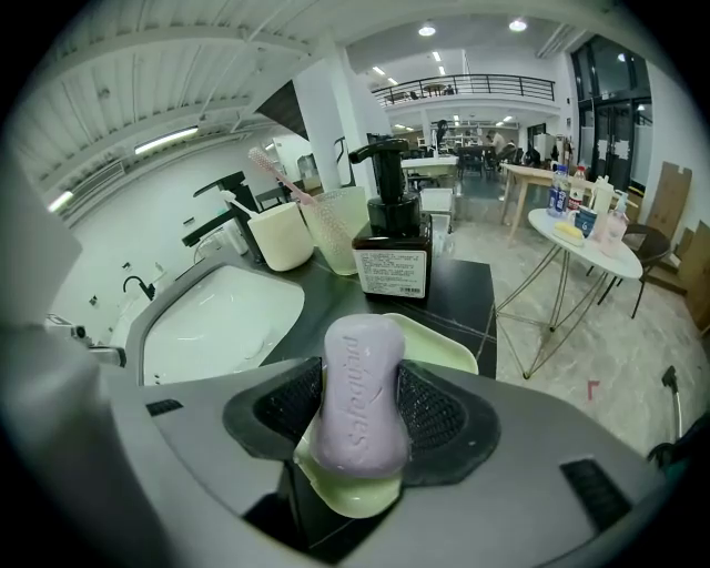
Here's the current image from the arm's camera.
the dark pump bottle at x=392, y=249 → the pale green soap dish at x=443, y=341 length: 8 cm
the pale green soap dish at x=443, y=341 depth (from camera): 11 cm
the dark pump bottle at x=392, y=249 observed depth: 13 cm
farther object (pixel x=485, y=225 | pixel x=423, y=152): pixel x=423, y=152
